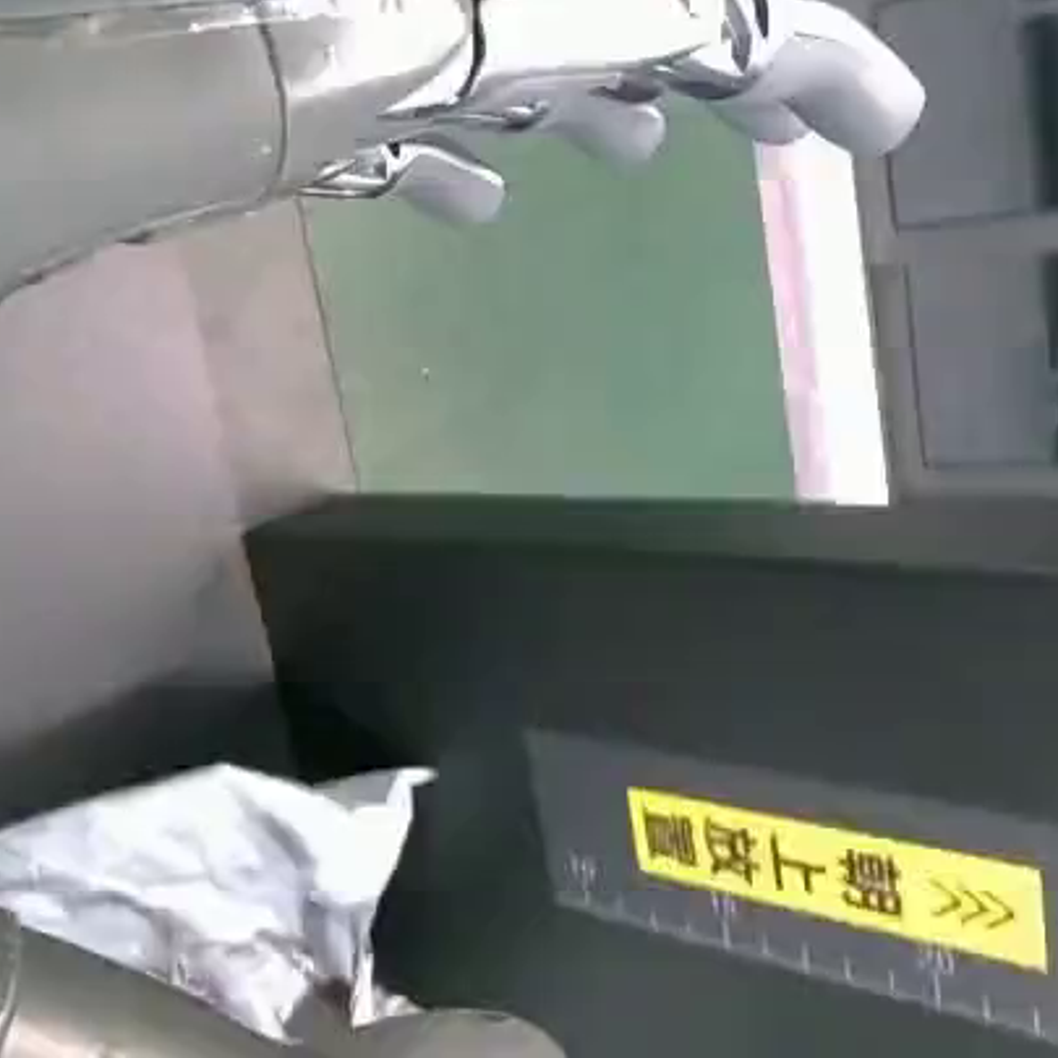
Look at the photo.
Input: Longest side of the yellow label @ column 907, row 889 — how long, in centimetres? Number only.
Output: 9.1
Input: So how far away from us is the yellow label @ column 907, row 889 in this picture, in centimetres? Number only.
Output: 22.4
